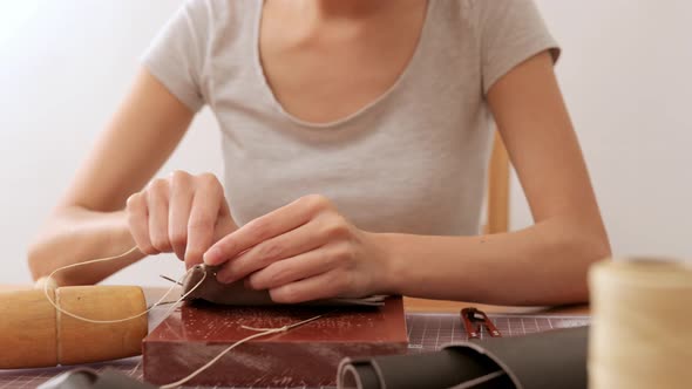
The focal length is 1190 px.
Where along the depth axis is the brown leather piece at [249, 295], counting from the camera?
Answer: 1.061 metres.
